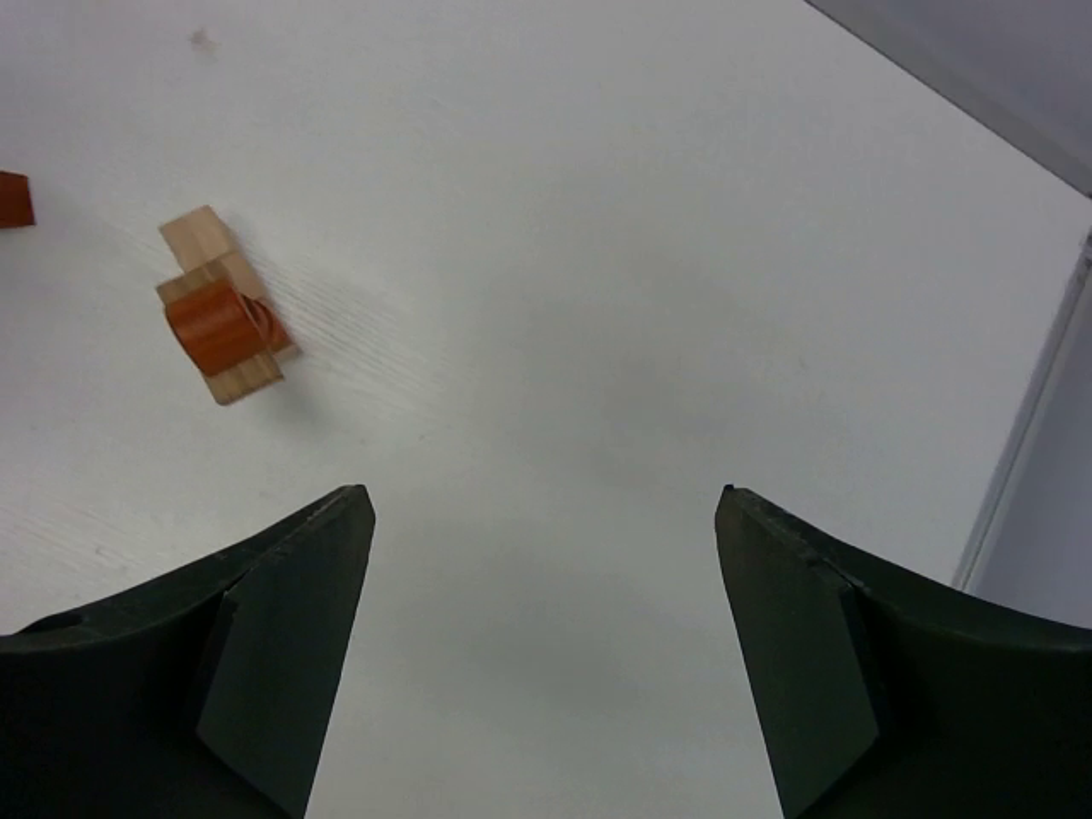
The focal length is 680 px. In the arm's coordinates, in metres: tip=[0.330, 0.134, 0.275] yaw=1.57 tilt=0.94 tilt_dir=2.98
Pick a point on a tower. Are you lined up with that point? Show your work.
Tower: at (219, 325)
Spot straight below the gripper: (451, 469)
Error right in the picture ≈ -0.107 m
Error up in the picture ≈ 0.065 m
Picture right, in the arm's axes = (cos(yaw), sin(yaw)) = (cos(1.57), sin(1.57)) = (0.001, 1.000)
Picture up, in the arm's axes = (-sin(yaw), cos(yaw)) = (-1.000, 0.001)
Move = error right · picture right + error up · picture up = -0.107 · (0.001, 1.000) + 0.065 · (-1.000, 0.001) = (-0.065, -0.107) m
Goal = tip + move = (0.330, 0.134) + (-0.065, -0.107) = (0.265, 0.027) m
Length of the move = √((-0.065)² + (-0.107)²) = 0.125 m
Lined up (within 0.02 m)? 0.125 ≥ 0.02, so no
